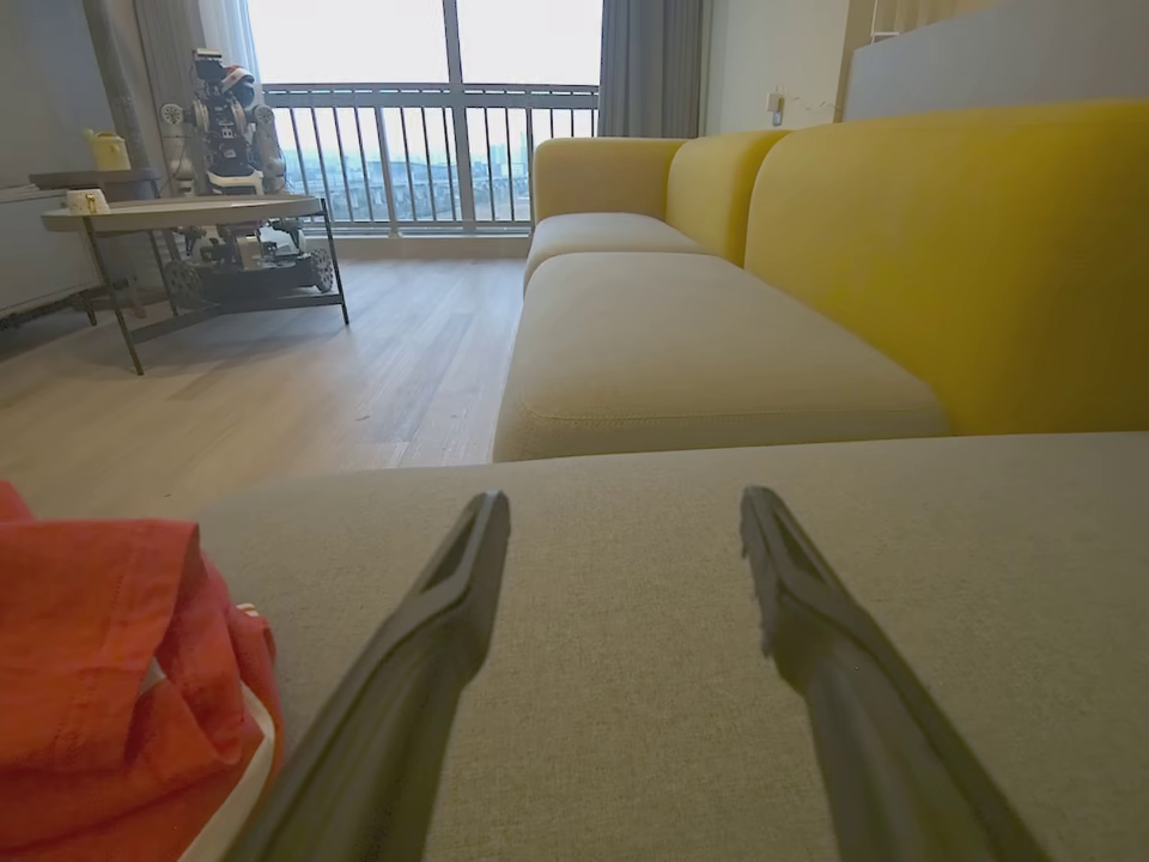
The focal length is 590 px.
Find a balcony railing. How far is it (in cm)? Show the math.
Position in the image: (406, 151)
Endpoints: (431, 84), (431, 231)
Size in pixels = 231 - 84 = 147 px
Actual size ≈ 74.3 cm
Distance = focal length * actual size / size in pixels = 590 * 74.3 / 147 = 298.2 cm
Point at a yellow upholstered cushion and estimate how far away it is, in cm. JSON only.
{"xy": [602, 175], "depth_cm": 239.8}
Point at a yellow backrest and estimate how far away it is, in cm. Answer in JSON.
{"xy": [1038, 243], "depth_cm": 60.6}
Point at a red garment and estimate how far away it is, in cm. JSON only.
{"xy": [23, 608], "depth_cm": 18.9}
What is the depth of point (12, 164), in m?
1.947
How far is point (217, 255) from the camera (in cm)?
224.5
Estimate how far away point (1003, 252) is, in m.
0.646
